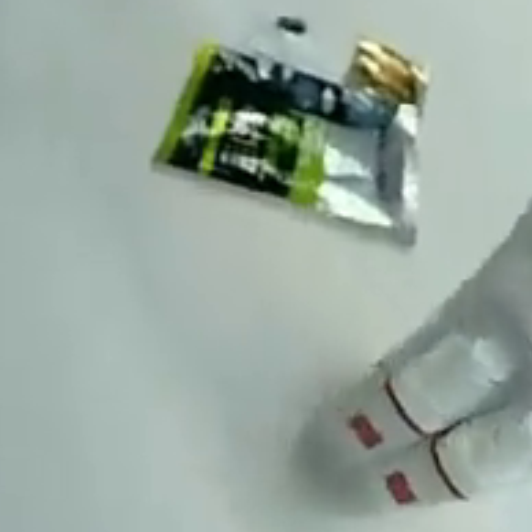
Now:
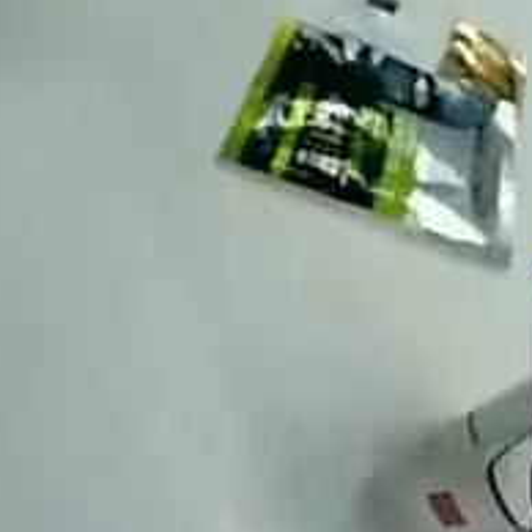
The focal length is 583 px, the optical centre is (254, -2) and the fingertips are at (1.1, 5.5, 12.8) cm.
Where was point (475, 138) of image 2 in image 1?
[379, 137]
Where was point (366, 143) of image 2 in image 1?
[279, 145]
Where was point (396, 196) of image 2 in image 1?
[308, 187]
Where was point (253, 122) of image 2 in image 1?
[181, 131]
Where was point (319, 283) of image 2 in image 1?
[246, 266]
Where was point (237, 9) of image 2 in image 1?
[162, 40]
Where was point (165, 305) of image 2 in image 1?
[117, 287]
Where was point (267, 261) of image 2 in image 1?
[200, 246]
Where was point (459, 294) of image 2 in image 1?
[369, 268]
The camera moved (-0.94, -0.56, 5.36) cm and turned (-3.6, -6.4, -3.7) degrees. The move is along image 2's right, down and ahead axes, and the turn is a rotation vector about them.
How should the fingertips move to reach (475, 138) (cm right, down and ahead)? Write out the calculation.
In image 1: (379, 137)
Lens distortion: too large to triangulate
Depth ≈ 31.6 cm
Right of the camera ≈ 12.9 cm
Down from the camera ≈ 8.2 cm
Offset = (right, down, depth) − fingertips = (12.9, 8.2, 31.6) − (1.1, 5.5, 12.8) = (11.8, 2.7, 18.8) cm
Between the fingers? no
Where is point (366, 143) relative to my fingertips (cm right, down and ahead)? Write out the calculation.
In image 1: (279, 145)
Lens distortion: small
Without the rotation = (279, 145) rotated by (3.6, 6.4, 3.7) degrees = (336, 111)
Disparity in y = 111 − 143 = -32 px
Pixels from centre = 111 − (-2) = 113 px
Depth = (focal length × move down − pixels from centre × move ahead) / disparity = (583 × (-0.56) − 113 × 5.36) / (-32) = (-326.48 − 605.68) / (-32) = -932.16 / (-32) = 29.1 cm
Right of the camera ≈ 5.8 cm
Down from the camera ≈ 7.5 cm
Offset = (right, down, depth) − fingertips = (5.8, 7.5, 29.1) − (1.1, 5.5, 12.8) = (4.7, 2.0, 16.3) cm
Between the fingers? no
